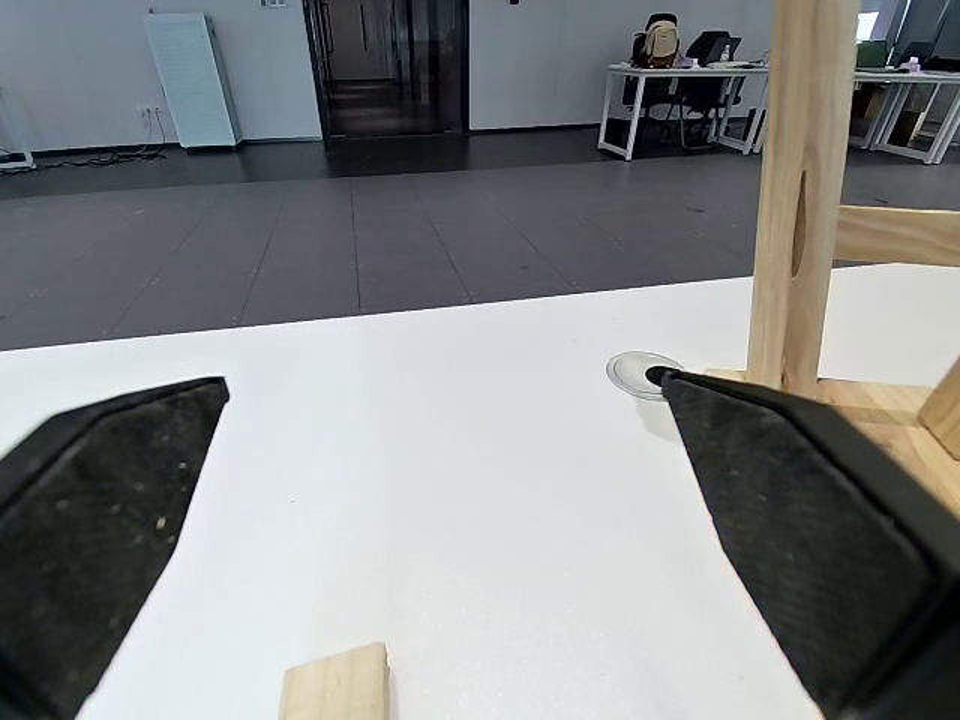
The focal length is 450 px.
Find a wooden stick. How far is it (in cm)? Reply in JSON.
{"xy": [872, 233], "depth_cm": 24.4}
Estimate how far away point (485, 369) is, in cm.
37.0
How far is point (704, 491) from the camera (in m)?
0.084
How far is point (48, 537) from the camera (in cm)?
5.5
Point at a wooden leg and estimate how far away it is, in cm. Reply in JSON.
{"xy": [938, 411], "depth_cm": 23.1}
